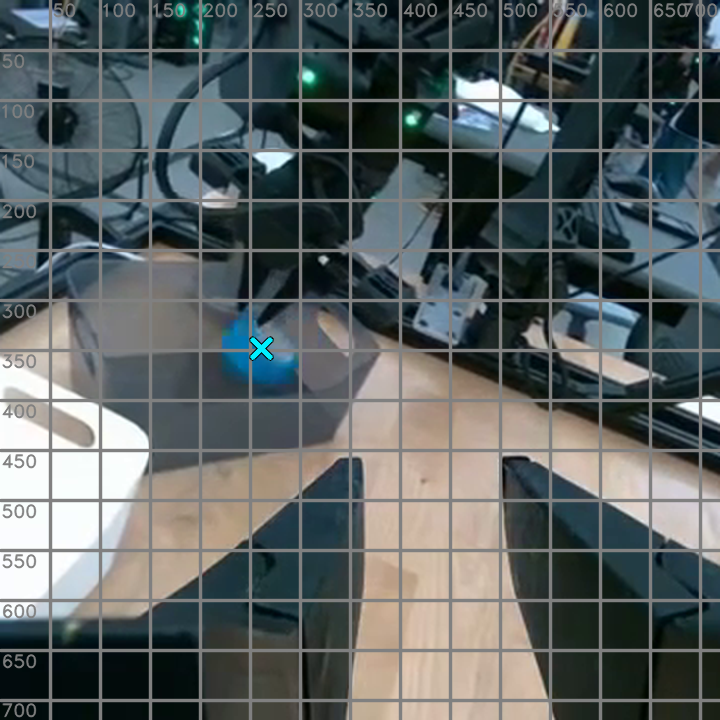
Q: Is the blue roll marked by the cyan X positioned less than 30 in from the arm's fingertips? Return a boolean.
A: True
